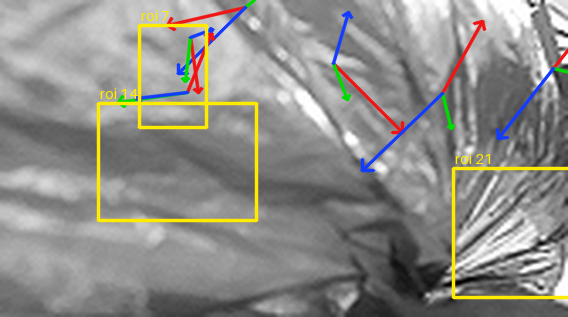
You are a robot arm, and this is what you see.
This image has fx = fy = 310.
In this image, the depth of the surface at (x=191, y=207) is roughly 9.1 centimetres.
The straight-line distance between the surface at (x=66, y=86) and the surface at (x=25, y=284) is 4.8 centimetres.
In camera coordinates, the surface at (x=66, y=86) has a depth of 7.4 centimetres.
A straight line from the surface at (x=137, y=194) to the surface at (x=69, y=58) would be 3.7 centimetres long.
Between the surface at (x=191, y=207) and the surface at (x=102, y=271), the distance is 2.7 centimetres.
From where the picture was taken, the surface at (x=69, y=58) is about 7.4 centimetres away.
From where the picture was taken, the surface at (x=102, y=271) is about 7.9 centimetres away.
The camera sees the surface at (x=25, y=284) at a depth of 7.2 centimetres.
